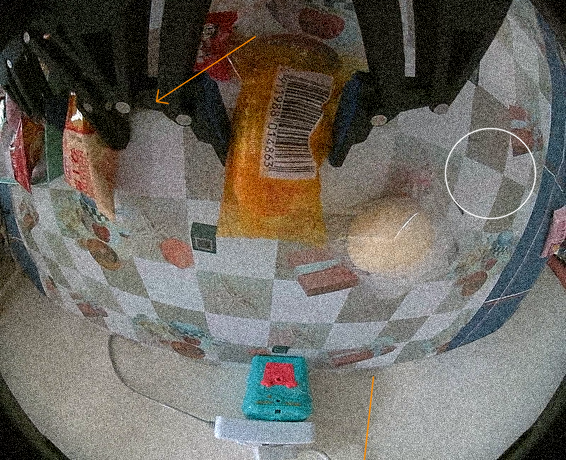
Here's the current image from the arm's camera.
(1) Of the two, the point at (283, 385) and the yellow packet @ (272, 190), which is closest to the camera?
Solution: The yellow packet @ (272, 190)
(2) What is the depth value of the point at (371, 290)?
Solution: 181mm
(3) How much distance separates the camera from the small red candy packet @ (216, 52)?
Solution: 96mm
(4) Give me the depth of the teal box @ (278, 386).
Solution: 197mm
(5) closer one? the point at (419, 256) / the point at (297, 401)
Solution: The point at (419, 256)
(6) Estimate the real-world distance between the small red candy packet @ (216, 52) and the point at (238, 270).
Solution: 157mm
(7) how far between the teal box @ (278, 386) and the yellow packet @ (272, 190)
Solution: 235mm
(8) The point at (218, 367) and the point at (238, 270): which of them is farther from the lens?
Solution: The point at (218, 367)
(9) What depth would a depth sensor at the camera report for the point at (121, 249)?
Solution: 165mm
